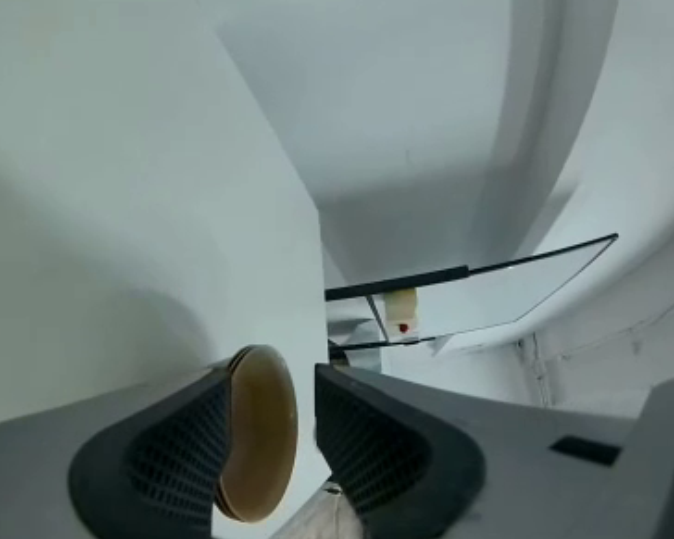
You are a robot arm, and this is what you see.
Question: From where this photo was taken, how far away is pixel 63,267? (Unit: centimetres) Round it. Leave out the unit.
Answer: 9

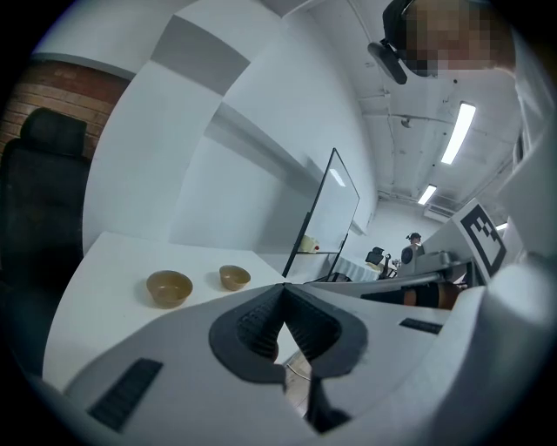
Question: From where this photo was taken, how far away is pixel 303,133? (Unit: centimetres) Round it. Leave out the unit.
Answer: 87

